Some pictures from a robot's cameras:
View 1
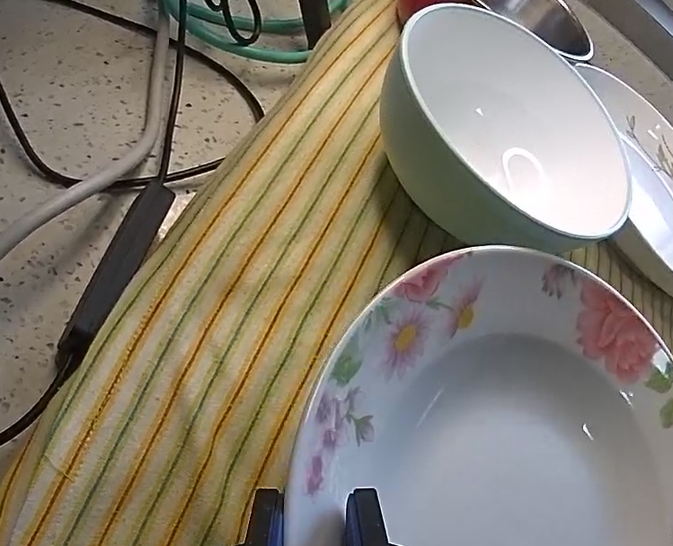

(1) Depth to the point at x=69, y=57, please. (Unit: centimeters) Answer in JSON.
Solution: {"result_cm": 23}
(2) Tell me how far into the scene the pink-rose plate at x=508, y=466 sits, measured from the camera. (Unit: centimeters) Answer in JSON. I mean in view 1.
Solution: {"result_cm": 16}
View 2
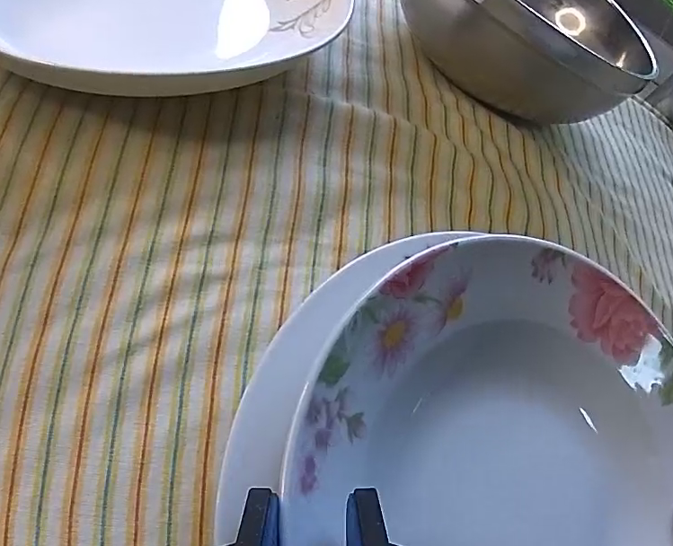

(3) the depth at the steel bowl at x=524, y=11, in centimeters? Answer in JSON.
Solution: {"result_cm": 20}
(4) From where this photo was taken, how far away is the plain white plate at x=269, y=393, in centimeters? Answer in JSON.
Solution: {"result_cm": 13}
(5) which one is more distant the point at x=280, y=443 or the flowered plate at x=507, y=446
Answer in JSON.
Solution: {"result": "flowered plate at x=507, y=446"}
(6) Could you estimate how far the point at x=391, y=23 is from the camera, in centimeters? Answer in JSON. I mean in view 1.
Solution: {"result_cm": 28}
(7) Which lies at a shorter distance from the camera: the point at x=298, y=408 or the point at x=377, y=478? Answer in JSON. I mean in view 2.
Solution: {"result": "point at x=298, y=408"}
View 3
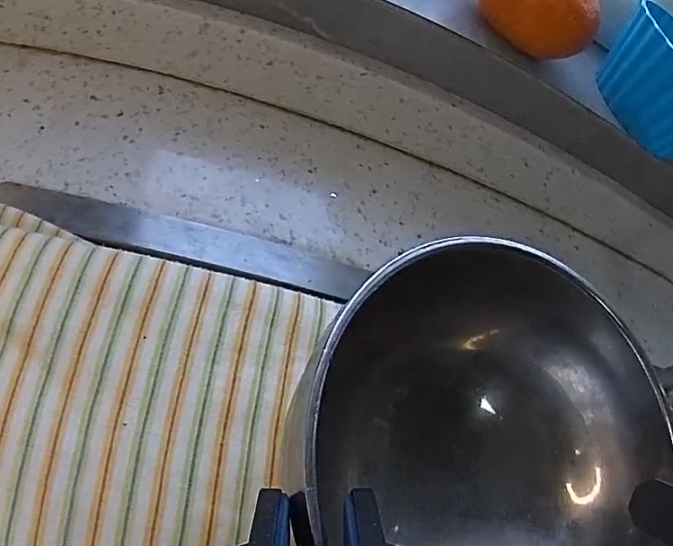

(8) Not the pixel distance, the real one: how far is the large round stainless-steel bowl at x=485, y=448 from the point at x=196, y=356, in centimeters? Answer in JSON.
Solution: {"result_cm": 11}
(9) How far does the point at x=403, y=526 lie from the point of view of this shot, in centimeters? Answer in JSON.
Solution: {"result_cm": 15}
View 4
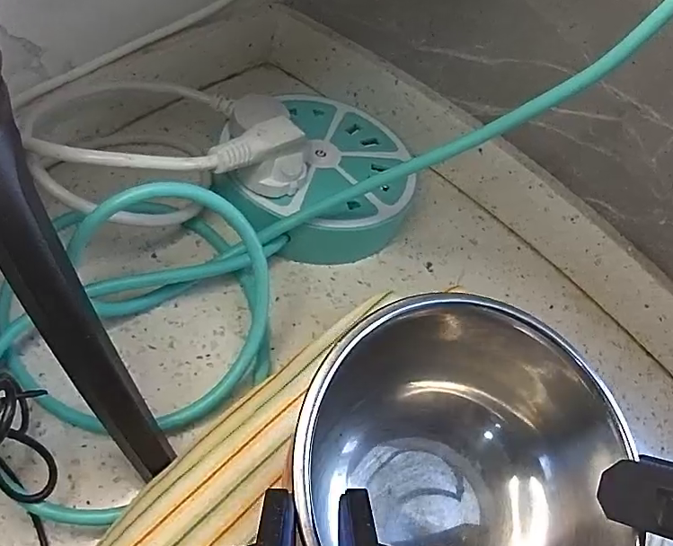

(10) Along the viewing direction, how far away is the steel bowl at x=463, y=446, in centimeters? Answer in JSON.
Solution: {"result_cm": 17}
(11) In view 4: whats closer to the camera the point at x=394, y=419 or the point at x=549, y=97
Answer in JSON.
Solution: {"result": "point at x=394, y=419"}
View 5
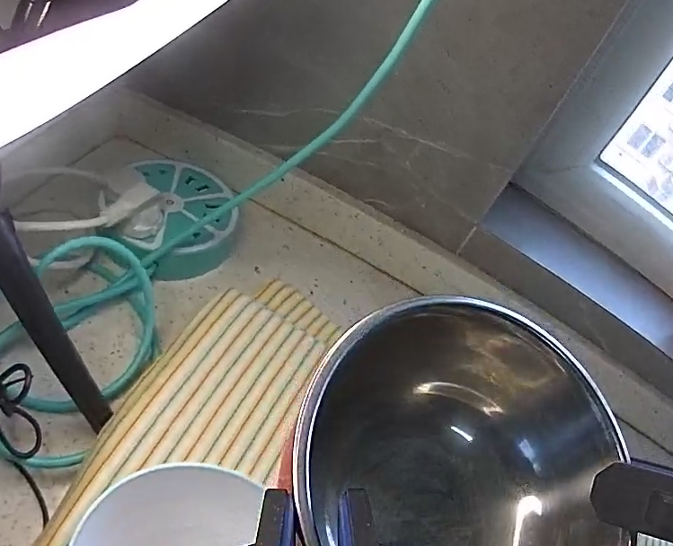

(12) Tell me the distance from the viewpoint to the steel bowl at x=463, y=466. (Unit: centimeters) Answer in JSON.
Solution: {"result_cm": 17}
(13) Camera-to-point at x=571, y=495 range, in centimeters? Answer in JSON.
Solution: {"result_cm": 16}
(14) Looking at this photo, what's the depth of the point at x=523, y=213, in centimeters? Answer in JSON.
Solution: {"result_cm": 51}
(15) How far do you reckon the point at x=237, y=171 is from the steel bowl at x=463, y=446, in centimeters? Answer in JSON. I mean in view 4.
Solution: {"result_cm": 18}
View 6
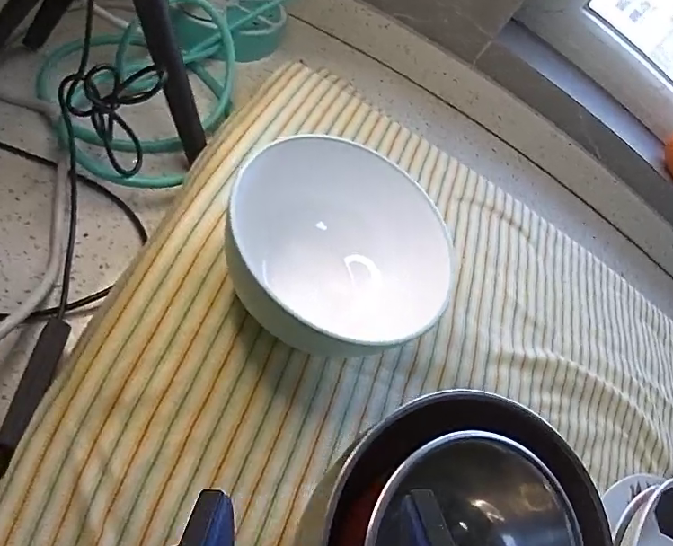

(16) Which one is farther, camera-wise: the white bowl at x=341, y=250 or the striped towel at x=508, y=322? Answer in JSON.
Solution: {"result": "striped towel"}
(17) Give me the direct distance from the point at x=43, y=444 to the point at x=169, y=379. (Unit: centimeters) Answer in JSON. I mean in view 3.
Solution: {"result_cm": 5}
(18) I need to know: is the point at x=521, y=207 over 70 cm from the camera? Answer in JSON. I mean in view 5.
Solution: {"result": false}
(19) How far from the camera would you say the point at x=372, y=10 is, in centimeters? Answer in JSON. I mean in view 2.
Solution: {"result_cm": 29}
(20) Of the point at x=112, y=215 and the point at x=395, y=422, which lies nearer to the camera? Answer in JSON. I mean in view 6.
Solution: {"result": "point at x=395, y=422"}
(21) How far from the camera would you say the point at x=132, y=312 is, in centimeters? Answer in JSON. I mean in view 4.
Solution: {"result_cm": 25}
